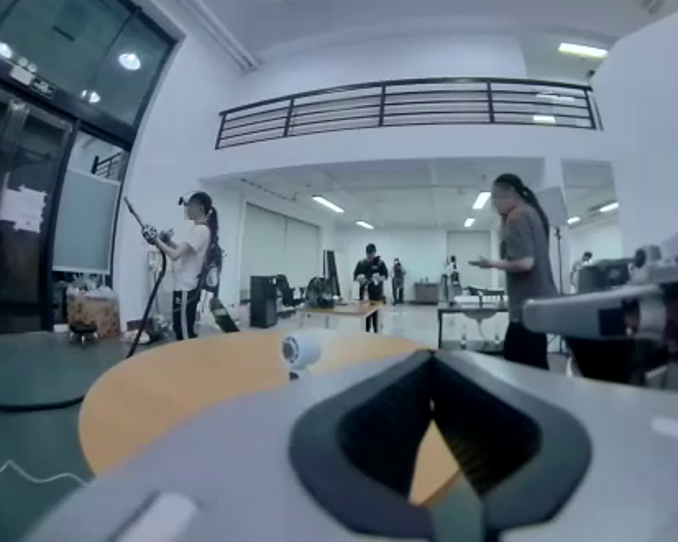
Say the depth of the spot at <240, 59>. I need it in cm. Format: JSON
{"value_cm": 312.1}

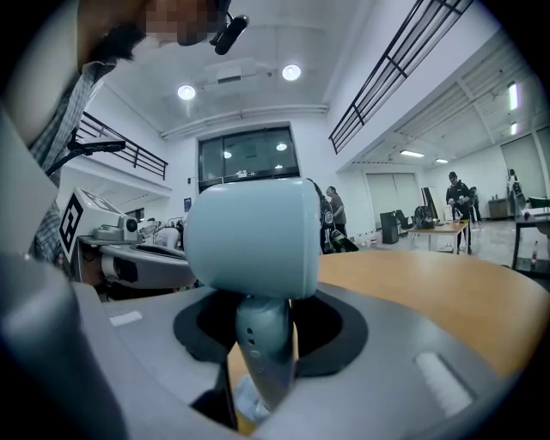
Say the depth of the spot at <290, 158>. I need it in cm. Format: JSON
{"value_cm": 343.3}

